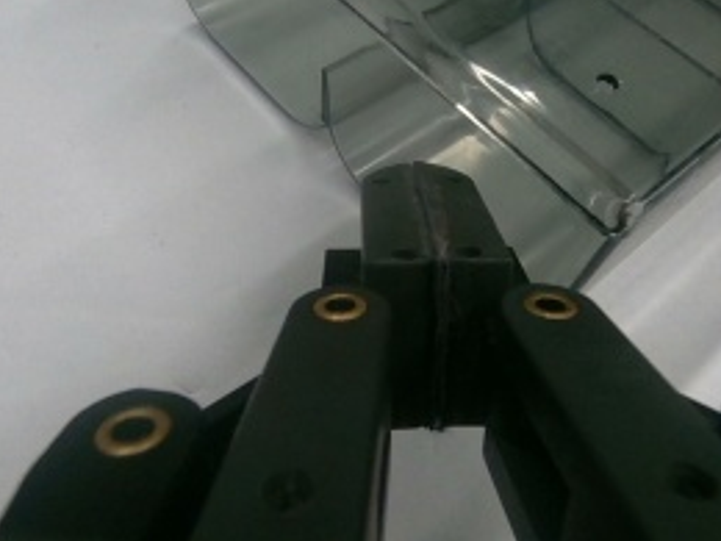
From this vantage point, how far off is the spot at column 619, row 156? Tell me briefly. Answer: Close to 14.2 cm.
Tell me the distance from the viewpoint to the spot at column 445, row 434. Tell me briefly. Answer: The depth is 10.8 cm.
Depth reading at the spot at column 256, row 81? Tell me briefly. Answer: 14.7 cm or so.
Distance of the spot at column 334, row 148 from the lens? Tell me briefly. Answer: Roughly 13.8 cm from the viewpoint.
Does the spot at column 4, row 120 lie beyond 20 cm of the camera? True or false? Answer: false
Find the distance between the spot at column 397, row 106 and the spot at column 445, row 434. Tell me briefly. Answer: roughly 7.6 cm
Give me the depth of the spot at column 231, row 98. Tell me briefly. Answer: That's 14.4 cm.
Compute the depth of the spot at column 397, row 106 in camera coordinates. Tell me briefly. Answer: Maybe 14.1 cm.
